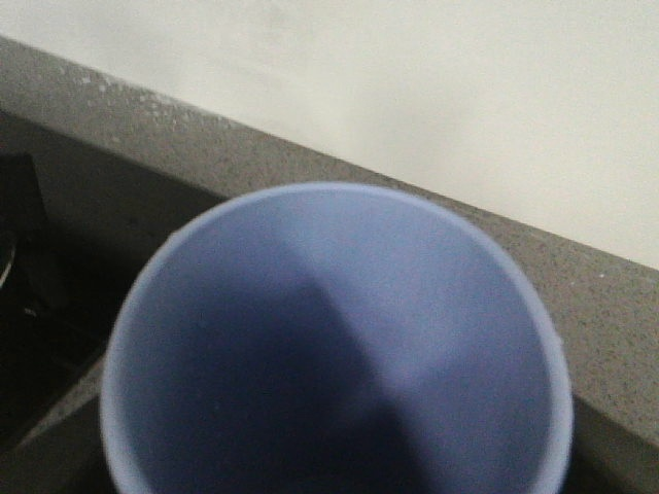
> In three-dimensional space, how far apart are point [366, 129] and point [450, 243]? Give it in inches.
12in.
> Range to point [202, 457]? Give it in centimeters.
7cm.
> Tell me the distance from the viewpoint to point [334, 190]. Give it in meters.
0.12m.
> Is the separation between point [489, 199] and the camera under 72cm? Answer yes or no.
Yes.
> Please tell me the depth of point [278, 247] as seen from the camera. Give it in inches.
5in.
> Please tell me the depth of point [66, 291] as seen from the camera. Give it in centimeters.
27cm.
